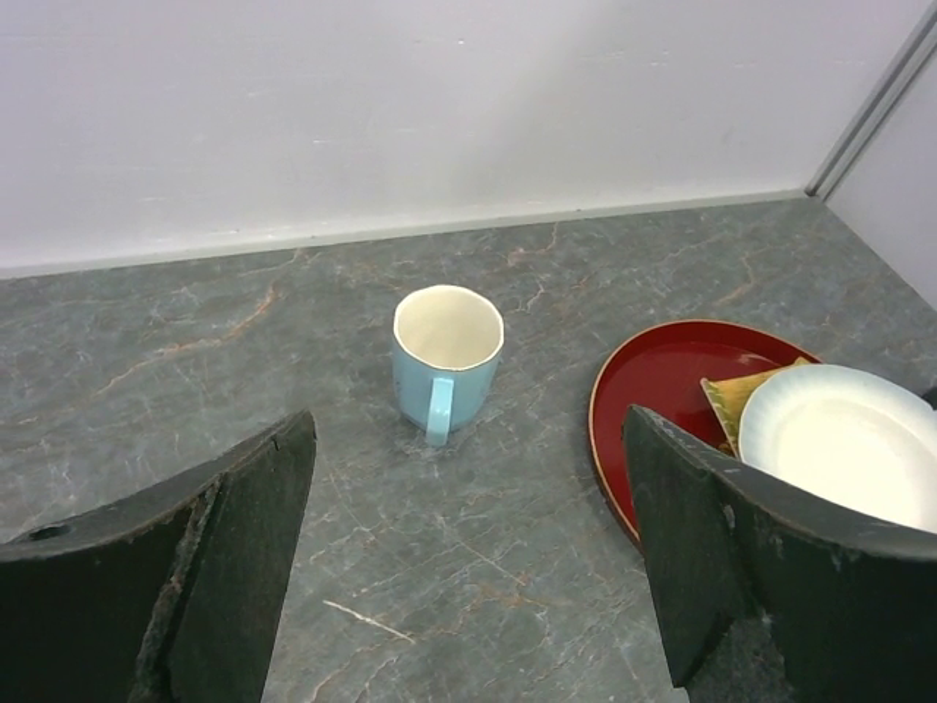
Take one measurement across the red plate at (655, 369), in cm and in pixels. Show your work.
Actual size ~ 12.5 cm
Edge pixels: (620, 349), (719, 444)
Apparent size = sqrt((719 - 620)**2 + (444 - 349)**2) = 137 px
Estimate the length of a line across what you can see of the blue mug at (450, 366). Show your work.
Actual size ~ 7.5 cm
Edge pixels: (394, 366), (495, 366)
Apparent size = 495 - 394 = 101 px
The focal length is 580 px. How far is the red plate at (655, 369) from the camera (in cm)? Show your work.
Depth = focal length * actual size / apparent size = 580 * 12.5 / 137 = 52.9 cm
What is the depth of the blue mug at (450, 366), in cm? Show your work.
Depth = focal length * actual size / apparent size = 580 * 7.5 / 101 = 43.1 cm
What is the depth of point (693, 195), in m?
0.794
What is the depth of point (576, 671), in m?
0.392
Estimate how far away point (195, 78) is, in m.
0.489
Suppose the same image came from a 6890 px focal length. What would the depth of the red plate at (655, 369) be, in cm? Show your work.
Depth = focal length * actual size / apparent size = 6890 * 12.5 / 137 = 628.6 cm
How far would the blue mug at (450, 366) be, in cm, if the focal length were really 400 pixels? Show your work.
Depth = focal length * actual size / apparent size = 400 * 7.5 / 101 = 29.7 cm
